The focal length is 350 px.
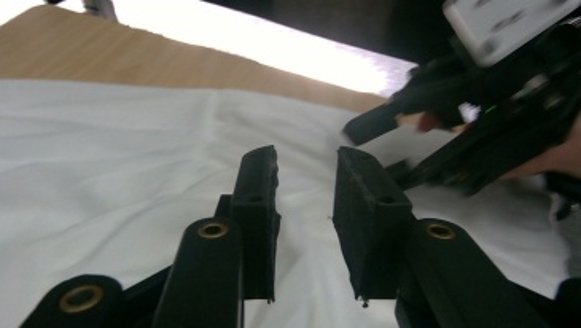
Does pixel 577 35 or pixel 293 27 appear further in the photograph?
pixel 293 27

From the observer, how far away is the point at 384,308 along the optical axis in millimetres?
225

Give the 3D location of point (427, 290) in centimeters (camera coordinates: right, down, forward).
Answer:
(2.4, 2.3, 6.2)

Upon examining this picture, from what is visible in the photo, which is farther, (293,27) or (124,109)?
(293,27)

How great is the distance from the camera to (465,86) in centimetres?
22.5

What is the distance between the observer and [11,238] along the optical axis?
235mm

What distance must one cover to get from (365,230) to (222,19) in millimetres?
1315

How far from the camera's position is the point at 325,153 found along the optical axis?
311mm

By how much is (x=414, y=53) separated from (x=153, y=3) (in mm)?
971

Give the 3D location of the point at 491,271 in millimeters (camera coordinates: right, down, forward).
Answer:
(35, 19, 62)

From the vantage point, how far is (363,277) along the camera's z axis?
8.3 centimetres

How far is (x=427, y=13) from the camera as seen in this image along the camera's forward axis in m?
1.05

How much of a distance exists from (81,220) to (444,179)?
25.6 centimetres

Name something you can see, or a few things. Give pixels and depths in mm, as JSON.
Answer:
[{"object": "cloth", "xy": [81, 172], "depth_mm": 275}]

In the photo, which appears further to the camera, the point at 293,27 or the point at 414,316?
the point at 293,27

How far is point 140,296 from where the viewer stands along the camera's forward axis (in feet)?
0.21

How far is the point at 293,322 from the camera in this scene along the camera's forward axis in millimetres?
217

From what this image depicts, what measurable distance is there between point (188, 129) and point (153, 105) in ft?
0.16
